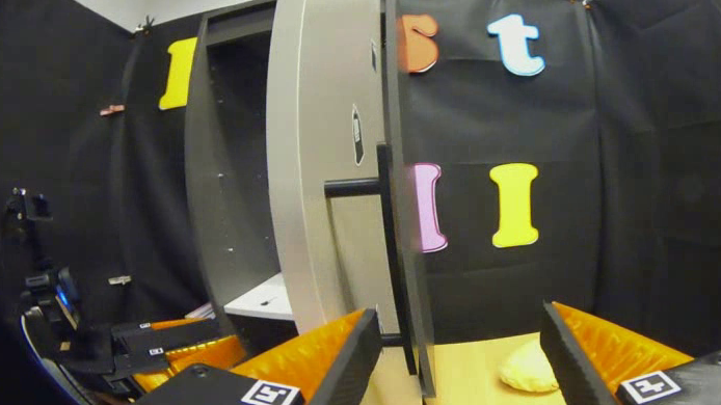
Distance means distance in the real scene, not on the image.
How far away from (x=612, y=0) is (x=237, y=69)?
124.7cm

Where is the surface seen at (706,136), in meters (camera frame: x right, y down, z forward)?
(0.859, -0.161, 0.483)

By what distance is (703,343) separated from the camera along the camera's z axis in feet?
1.593

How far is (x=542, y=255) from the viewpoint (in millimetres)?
1031

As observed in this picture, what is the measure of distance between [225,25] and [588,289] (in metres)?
1.458

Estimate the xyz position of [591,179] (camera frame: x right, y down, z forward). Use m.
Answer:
(0.807, -0.075, 0.968)

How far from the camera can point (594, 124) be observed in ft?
3.083

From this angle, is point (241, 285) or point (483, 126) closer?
point (241, 285)

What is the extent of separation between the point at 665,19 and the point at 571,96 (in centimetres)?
47.9

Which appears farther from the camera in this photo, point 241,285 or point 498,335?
point 498,335

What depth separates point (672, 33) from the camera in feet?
1.655

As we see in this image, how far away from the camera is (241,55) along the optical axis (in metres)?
0.683

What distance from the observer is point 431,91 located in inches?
39.71

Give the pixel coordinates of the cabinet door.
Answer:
(317,195)

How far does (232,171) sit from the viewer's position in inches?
26.81

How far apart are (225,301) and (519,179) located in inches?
37.38

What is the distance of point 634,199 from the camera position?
2.660ft
